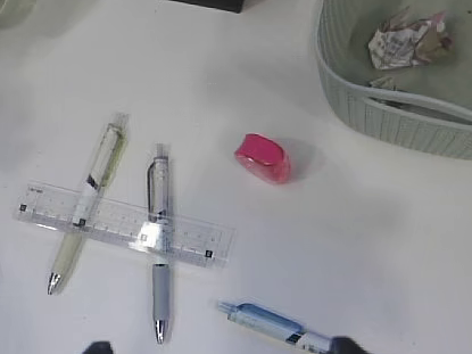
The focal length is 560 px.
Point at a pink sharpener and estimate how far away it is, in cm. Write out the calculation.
Position in the image: (259, 154)
Edges: (240, 146), (291, 171)
Span in the image = √((291 − 240)² + (171 − 146)²) = 57 px
Physical span ≈ 4.0 cm
Depth = focal length × physical span ÷ span in the image = 560 × 4.0 ÷ 57 = 39.3 cm
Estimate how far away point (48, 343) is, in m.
0.409
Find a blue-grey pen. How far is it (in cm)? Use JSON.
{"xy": [249, 315], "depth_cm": 37.9}
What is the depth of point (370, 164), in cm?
39.9
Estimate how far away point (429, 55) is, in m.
0.383
